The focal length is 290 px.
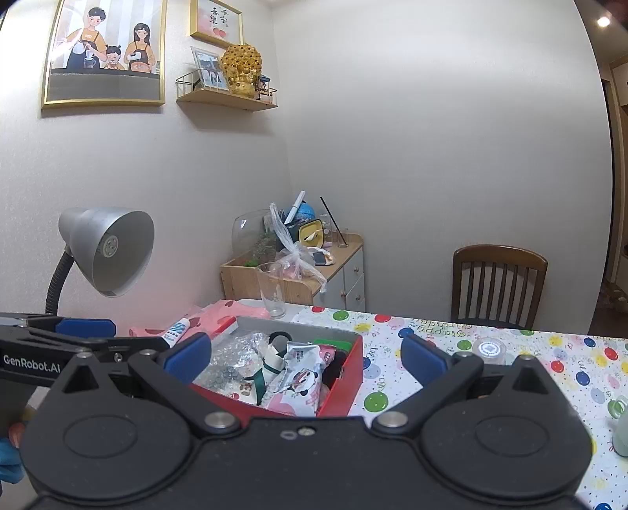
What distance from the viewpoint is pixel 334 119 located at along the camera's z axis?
1193mm

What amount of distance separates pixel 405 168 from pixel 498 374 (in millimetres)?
1210

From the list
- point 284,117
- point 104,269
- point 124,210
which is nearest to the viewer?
point 124,210

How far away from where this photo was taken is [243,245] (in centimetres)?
95.7

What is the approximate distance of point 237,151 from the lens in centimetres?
101.7

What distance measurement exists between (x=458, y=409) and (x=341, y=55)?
1.419 m

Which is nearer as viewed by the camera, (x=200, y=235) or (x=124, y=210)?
(x=124, y=210)

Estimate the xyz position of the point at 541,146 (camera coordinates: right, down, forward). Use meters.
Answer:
(0.959, -0.497, 0.841)

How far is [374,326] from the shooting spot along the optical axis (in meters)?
0.684

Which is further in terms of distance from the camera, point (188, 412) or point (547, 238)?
point (547, 238)

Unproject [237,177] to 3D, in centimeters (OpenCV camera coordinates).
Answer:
(-26.4, -33.4, 102.8)

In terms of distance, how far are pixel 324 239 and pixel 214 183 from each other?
0.562 metres

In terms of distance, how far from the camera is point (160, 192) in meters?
0.733

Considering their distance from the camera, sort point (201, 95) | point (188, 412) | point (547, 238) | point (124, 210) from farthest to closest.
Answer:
point (547, 238) > point (201, 95) > point (124, 210) > point (188, 412)

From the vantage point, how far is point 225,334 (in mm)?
558

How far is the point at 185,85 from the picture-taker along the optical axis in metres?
0.741

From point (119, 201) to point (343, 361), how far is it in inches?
25.29

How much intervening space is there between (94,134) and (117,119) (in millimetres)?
80

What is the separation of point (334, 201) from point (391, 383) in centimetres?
98.4

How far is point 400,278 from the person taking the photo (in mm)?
1318

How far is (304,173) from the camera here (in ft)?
4.404

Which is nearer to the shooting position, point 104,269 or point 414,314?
point 104,269

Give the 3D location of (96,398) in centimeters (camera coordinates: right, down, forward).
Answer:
(-5.6, 3.5, 5.6)
